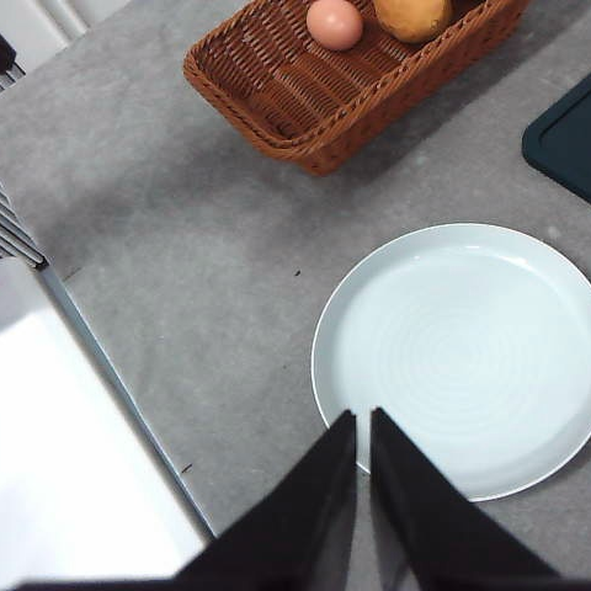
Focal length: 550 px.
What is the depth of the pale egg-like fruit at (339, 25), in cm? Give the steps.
Physical size ≈ 5.1 cm
Edge pixels: (307, 25), (363, 25)
Size in the image = 363 - 307 = 56 px
Distance from the camera = focal length * physical size / size in the image = 550 * 5.1 / 56 = 50.1 cm
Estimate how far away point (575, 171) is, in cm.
39.6
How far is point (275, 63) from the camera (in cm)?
53.2
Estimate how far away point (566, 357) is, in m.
0.337
